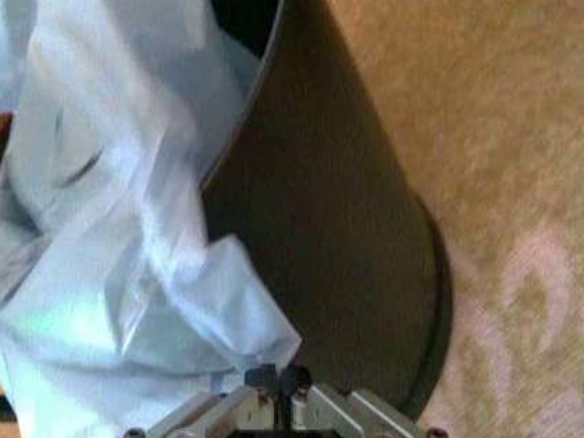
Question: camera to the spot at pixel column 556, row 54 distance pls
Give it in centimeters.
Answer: 40.4 cm

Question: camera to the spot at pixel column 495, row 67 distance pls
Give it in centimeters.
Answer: 43.0 cm

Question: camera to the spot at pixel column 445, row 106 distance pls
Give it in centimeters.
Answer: 44.2 cm

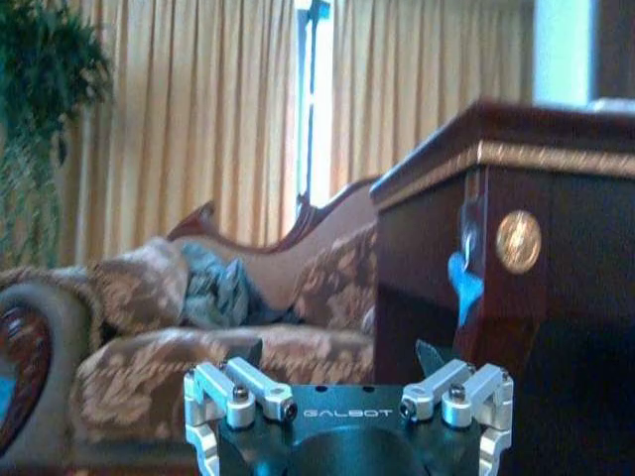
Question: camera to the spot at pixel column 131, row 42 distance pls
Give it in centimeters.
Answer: 248.5 cm

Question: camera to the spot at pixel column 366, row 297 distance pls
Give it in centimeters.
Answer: 167.3 cm

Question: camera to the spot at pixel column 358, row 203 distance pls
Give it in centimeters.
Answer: 209.0 cm

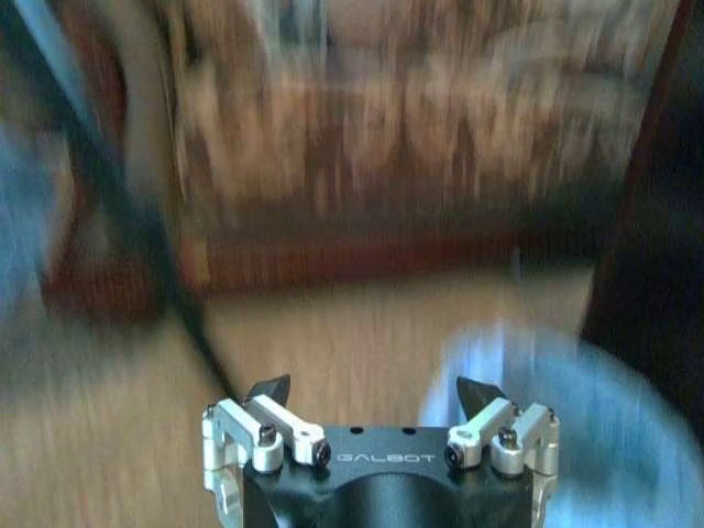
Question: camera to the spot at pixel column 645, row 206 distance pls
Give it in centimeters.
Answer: 68.5 cm

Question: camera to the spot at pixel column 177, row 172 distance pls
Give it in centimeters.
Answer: 77.1 cm

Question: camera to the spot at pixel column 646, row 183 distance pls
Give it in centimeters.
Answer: 68.3 cm

